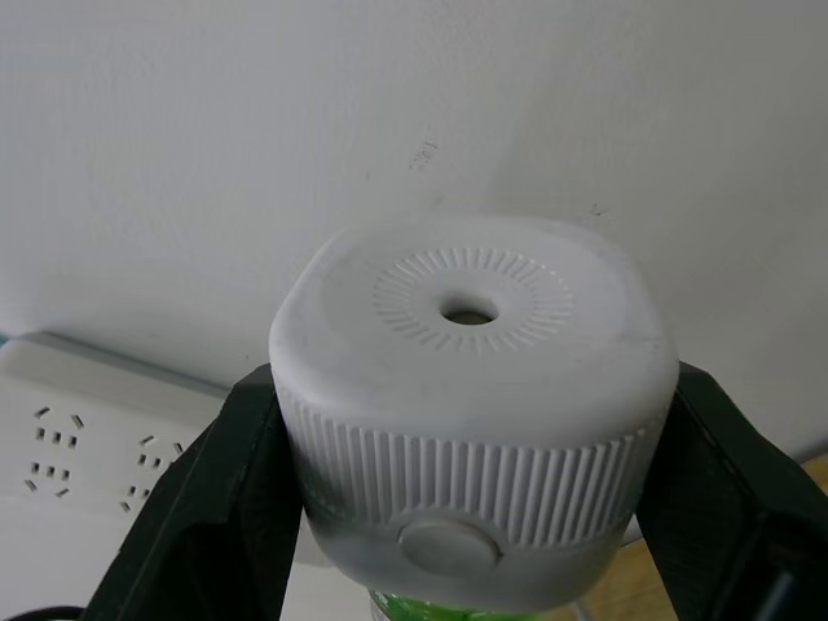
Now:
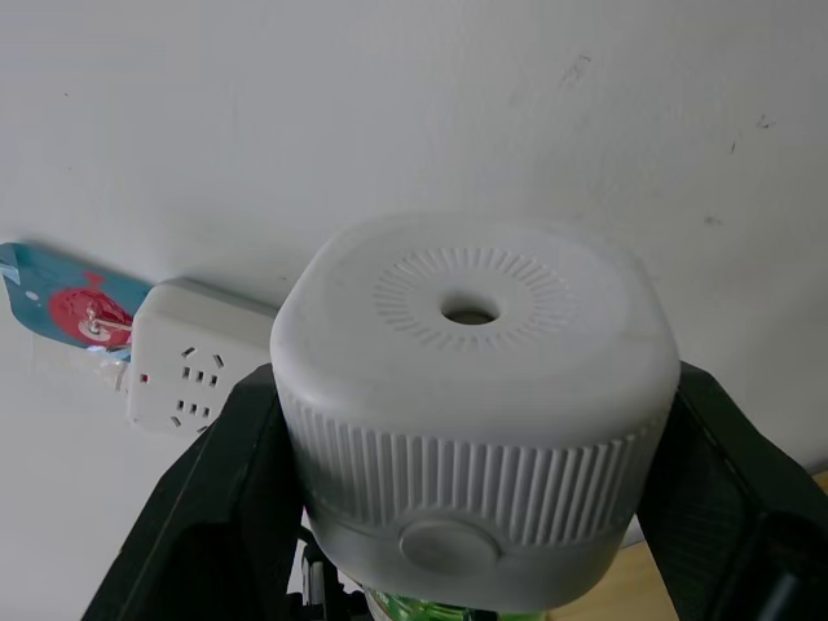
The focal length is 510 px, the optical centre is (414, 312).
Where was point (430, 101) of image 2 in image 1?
[293, 171]
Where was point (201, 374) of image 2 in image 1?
[58, 435]
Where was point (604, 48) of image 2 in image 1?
[458, 134]
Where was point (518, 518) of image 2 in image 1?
on the gripper
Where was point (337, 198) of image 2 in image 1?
[205, 258]
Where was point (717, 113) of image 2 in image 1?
[567, 199]
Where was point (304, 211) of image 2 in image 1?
[172, 269]
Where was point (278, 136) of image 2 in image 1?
[139, 195]
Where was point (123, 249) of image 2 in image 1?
out of view
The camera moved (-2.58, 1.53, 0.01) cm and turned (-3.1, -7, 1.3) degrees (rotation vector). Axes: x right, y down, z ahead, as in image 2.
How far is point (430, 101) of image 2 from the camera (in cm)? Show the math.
Same point in image 1: (293, 171)
Lens distortion: small
With the camera's turn undone = (293, 171) rotated by (3.1, 7, -1.3) degrees = (352, 146)
Disparity in x = 352 - 430 = -78 px
Pixels from centre = 352 - 414 = -62 px
Depth = (focal length * move right - pixels from centre * move ahead) / disparity = (510 * (-2.58) - (-62) * 0.01) / (-78) = (-1315.8 - (-0.62)) / (-78) = -1315.18 / (-78) = 16.9 cm
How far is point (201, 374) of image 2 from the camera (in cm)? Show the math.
Same point in image 1: (58, 435)
Lens distortion: small
With the camera's turn undone = (58, 435) rotated by (3.1, 7, -1.3) degrees = (149, 405)
Disparity in x = 149 - 201 = -52 px
Pixels from centre = 149 - 414 = -265 px
Depth = (focal length * move right - pixels from centre * move ahead) / disparity = (510 * (-2.58) - (-265) * 0.01) / (-52) = (-1315.8 - (-2.65)) / (-52) = -1313.15 / (-52) = 25.3 cm
